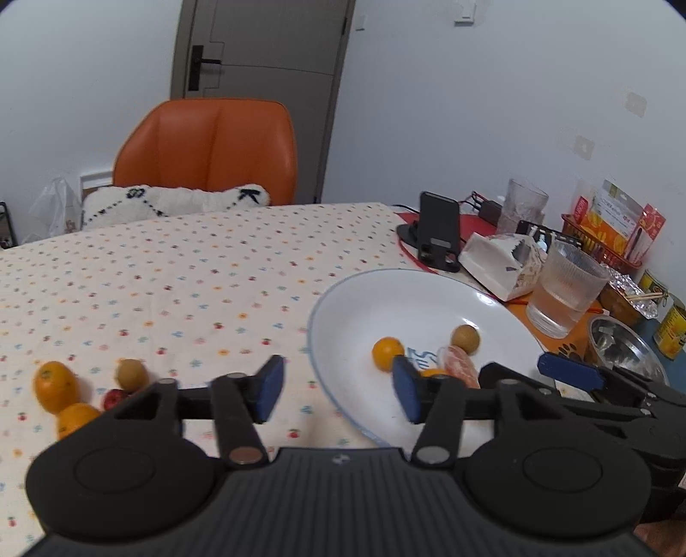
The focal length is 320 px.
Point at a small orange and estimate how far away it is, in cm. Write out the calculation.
Pixel: (386, 347)
Edges: (375, 365), (397, 339)
Apparent span = √((397 − 375)² + (365 − 339)²) = 34 px
True span ≈ 2.6 cm
Depth = focal length × true span / apparent span = 320 × 2.6 / 34 = 24.5 cm
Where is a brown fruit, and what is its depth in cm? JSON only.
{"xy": [132, 378], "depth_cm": 17.5}
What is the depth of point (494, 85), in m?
0.747
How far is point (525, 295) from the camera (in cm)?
38.4
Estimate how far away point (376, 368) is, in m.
0.244
